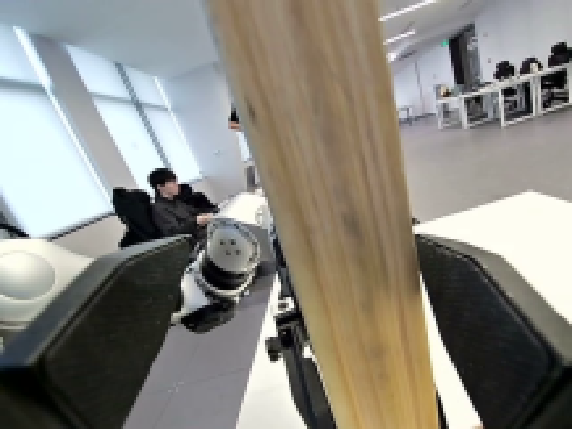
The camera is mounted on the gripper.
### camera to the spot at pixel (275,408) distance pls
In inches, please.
14.5

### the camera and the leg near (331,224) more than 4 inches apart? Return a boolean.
False

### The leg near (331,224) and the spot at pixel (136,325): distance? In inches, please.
2.3

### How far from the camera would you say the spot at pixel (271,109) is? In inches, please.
2.6

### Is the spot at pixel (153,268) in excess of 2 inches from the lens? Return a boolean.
True

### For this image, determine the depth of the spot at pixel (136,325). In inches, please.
2.7

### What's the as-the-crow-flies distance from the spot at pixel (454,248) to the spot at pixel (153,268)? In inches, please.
3.4

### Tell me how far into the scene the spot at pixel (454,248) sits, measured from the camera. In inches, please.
3.1

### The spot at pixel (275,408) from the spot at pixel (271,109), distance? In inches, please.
16.1

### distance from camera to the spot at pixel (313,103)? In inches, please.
2.6

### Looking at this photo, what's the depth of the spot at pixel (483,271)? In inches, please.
2.5

